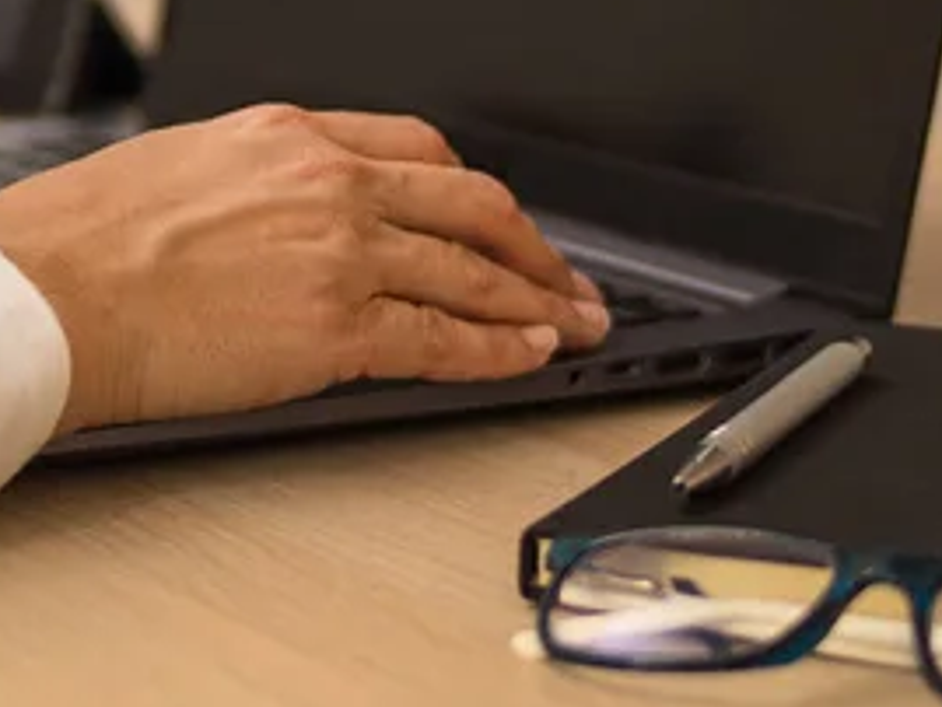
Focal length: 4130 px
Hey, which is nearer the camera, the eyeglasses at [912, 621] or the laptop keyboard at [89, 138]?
eyeglasses

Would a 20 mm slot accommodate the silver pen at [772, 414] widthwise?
Yes.

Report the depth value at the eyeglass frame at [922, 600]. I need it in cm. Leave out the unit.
75.9

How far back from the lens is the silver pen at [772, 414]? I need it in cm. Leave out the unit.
83.6

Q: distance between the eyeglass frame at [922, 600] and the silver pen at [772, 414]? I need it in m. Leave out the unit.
0.084

